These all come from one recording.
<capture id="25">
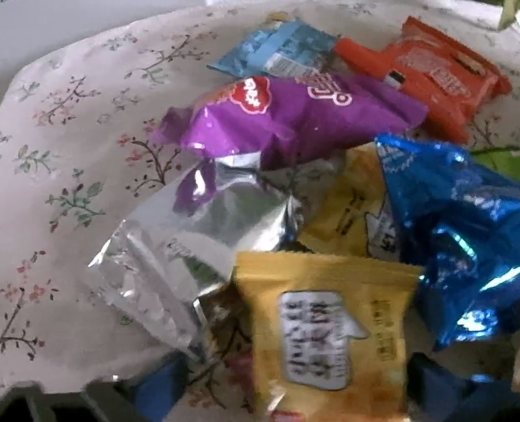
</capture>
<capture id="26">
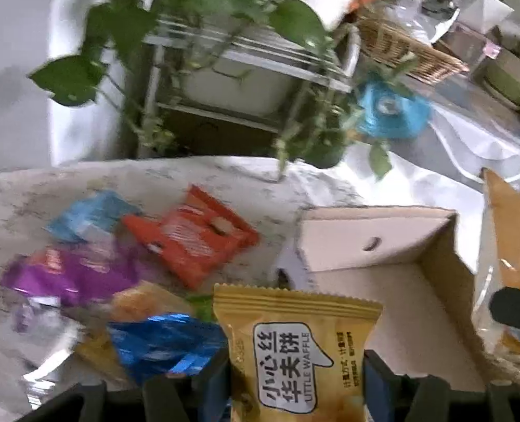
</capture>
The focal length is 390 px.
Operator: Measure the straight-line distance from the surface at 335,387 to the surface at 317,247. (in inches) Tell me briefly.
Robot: It comes to 8.2 inches.
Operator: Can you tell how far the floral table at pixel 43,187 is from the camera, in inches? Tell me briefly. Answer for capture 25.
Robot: Roughly 8.1 inches from the viewpoint.
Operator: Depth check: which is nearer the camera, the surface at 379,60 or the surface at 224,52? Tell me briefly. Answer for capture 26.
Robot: It's the surface at 224,52.
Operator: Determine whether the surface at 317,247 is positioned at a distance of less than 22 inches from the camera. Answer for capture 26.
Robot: Yes.
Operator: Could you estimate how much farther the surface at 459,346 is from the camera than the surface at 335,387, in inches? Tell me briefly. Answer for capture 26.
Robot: Around 8.6 inches, I think.
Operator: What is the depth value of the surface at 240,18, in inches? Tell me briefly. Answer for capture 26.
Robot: The camera is 12.1 inches from the surface at 240,18.
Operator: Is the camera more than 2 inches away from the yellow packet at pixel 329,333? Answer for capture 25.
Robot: Yes.
